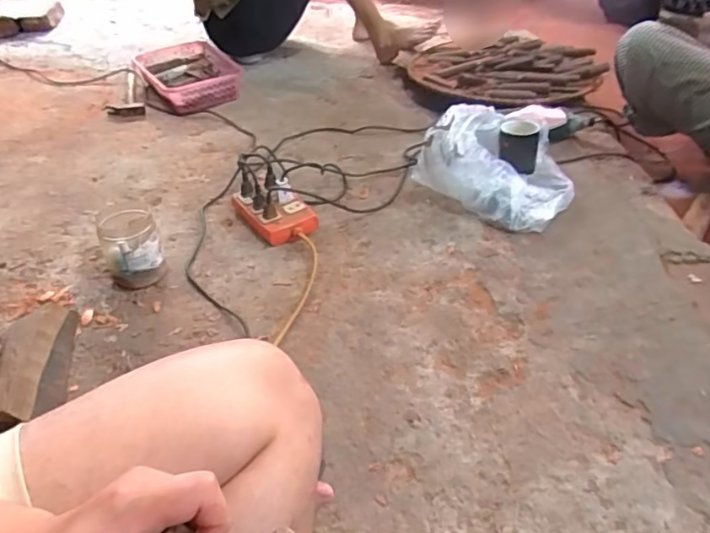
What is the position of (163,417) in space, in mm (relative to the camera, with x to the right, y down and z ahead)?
(-149, 117, 440)

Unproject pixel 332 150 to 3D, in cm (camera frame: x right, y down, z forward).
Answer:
(-5.1, -26.7, 130.2)

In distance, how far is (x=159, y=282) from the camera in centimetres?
95.3

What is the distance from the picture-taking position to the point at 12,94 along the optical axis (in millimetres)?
1534

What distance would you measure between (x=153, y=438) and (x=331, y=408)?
0.365 metres

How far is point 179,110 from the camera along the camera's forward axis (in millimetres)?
1475

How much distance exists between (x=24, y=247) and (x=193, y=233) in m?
0.302

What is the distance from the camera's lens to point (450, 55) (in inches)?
61.85

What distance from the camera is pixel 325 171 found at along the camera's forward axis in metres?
1.187

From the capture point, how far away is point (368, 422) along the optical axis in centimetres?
74.8

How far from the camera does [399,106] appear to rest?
1472mm

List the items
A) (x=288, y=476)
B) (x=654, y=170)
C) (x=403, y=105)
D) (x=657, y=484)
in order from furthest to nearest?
(x=403, y=105) → (x=654, y=170) → (x=657, y=484) → (x=288, y=476)

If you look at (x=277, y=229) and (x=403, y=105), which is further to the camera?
(x=403, y=105)

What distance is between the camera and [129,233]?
89.5 centimetres

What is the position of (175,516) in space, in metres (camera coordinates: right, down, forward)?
(-0.093, 0.130, 0.293)

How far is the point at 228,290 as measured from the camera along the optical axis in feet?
3.086

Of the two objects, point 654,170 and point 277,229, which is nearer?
point 277,229

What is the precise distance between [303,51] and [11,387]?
4.450 feet

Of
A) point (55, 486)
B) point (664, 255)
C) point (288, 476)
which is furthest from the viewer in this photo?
point (664, 255)

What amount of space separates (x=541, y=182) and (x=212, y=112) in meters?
0.862

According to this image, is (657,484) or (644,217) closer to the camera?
(657,484)

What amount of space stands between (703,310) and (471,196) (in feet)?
1.394

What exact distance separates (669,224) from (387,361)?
0.572 meters
